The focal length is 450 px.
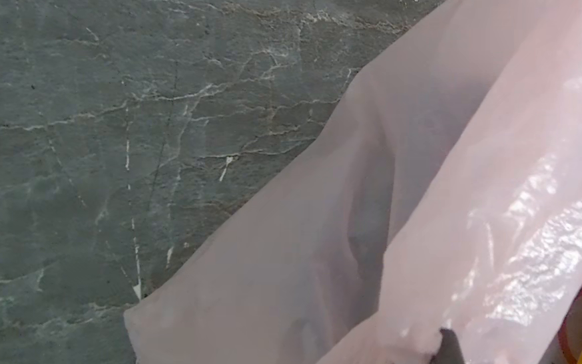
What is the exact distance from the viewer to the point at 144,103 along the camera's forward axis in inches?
6.87

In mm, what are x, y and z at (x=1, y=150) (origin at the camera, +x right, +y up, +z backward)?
(-84, 11, -170)

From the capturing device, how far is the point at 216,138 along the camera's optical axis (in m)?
0.175

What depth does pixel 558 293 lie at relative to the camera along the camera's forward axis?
3.50 inches

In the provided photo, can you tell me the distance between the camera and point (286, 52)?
18.1cm

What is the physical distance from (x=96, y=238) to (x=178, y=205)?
24 millimetres

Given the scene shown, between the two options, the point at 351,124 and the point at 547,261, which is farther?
the point at 351,124

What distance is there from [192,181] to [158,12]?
59mm

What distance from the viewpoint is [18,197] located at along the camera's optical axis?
16.9 cm

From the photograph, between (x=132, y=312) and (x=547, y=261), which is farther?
(x=132, y=312)

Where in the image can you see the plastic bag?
[551,118]

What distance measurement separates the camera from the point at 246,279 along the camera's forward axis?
0.556ft

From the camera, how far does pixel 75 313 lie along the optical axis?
166 millimetres

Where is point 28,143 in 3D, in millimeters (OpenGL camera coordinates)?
(-78, 13, -170)

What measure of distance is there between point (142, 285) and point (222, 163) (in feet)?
0.139

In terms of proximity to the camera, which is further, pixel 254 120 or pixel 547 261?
pixel 254 120

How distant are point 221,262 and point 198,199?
0.022 m

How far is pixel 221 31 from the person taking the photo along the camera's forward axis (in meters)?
0.179
